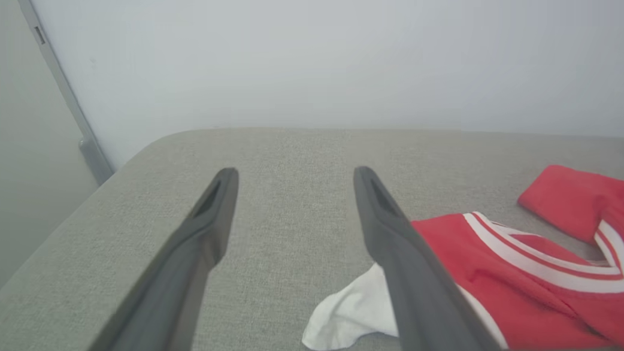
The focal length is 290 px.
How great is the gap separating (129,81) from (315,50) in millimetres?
450

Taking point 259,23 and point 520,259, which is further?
point 259,23

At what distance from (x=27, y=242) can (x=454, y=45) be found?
99.4 cm

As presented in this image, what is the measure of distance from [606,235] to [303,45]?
528 millimetres

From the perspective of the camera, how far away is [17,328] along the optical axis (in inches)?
9.48

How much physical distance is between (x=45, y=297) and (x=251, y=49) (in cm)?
51.4

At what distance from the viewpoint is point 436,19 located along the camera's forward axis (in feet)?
1.702

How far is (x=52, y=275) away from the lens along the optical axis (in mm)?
282

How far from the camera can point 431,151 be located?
0.403m

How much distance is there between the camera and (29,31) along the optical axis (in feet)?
1.860

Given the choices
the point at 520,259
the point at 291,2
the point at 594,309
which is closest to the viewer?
the point at 594,309

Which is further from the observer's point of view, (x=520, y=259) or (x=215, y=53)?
(x=215, y=53)

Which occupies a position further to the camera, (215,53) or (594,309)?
(215,53)

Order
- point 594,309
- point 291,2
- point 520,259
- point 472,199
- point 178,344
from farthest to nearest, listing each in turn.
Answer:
point 291,2, point 472,199, point 520,259, point 594,309, point 178,344

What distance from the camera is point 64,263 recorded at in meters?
0.291

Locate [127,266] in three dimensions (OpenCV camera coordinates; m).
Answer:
(-0.177, 0.087, 0.277)

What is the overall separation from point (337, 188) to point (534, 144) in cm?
30.4

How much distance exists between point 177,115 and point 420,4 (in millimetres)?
590

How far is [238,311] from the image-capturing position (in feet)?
0.775

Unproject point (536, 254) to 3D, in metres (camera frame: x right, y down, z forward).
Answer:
(0.173, 0.061, 0.227)

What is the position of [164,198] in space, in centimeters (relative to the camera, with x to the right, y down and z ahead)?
(-18.1, 2.8, 35.5)

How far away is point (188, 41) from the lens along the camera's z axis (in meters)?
0.590

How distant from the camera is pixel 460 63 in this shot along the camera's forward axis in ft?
1.843
